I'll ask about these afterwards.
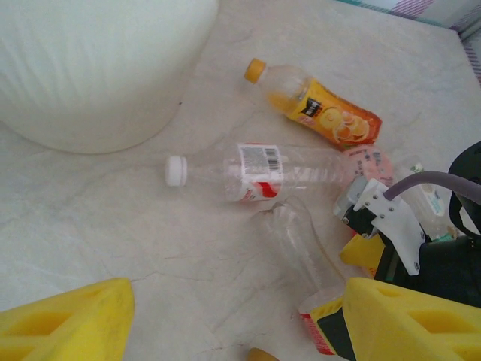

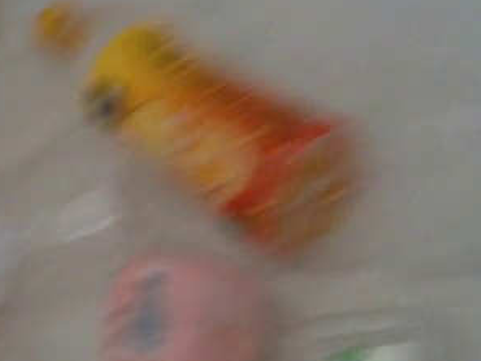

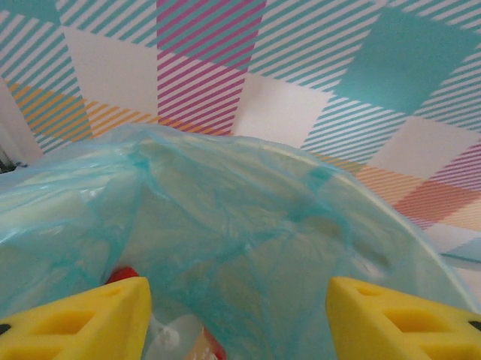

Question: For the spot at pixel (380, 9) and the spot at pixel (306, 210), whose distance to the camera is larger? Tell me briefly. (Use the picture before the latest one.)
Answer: The spot at pixel (380, 9) is more distant.

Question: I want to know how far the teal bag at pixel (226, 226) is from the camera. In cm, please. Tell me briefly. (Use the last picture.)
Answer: It's 22.6 centimeters away.

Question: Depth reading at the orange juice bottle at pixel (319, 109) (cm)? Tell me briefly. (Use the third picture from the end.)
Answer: Roughly 39.0 centimeters.

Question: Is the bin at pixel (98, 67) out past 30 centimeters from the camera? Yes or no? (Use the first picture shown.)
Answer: No.

